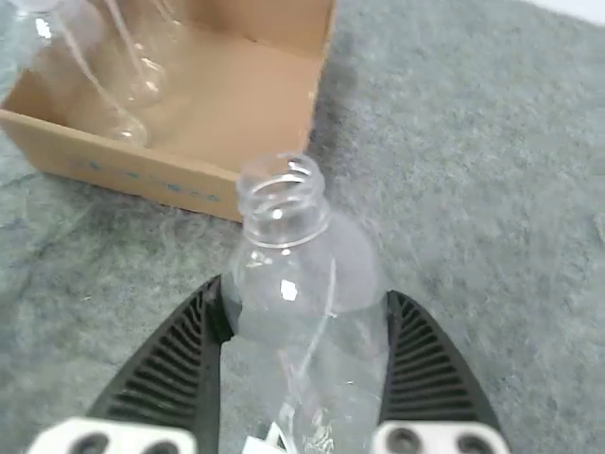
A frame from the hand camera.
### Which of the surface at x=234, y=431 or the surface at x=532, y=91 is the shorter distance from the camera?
surface at x=234, y=431

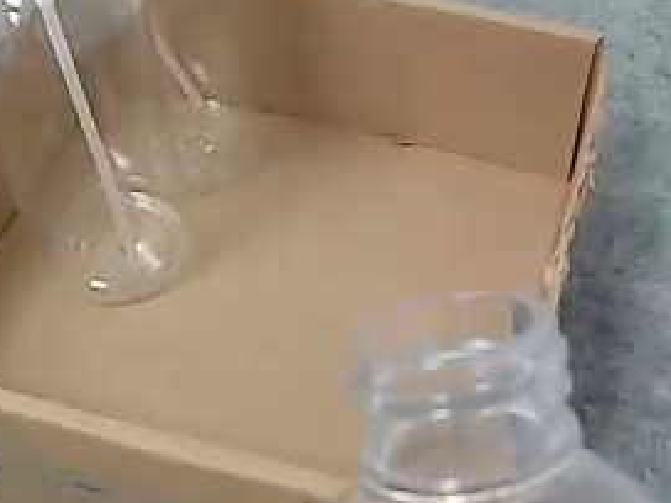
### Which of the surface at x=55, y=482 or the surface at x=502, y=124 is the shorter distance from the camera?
surface at x=55, y=482

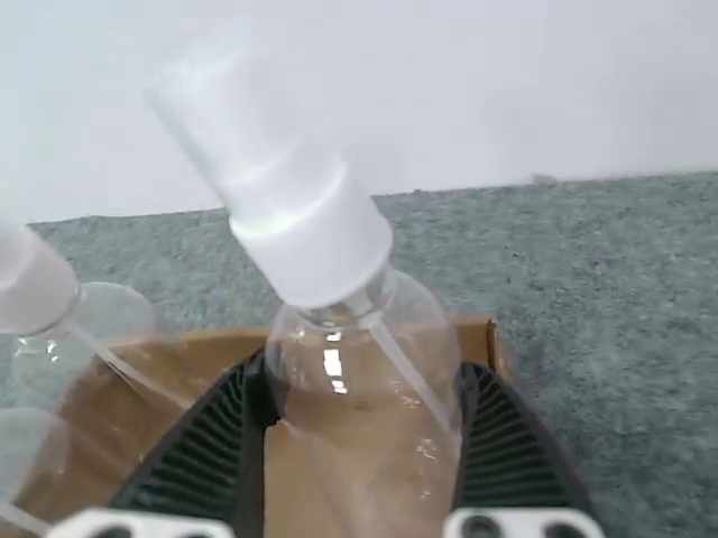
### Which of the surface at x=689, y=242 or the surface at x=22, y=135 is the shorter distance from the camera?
surface at x=689, y=242

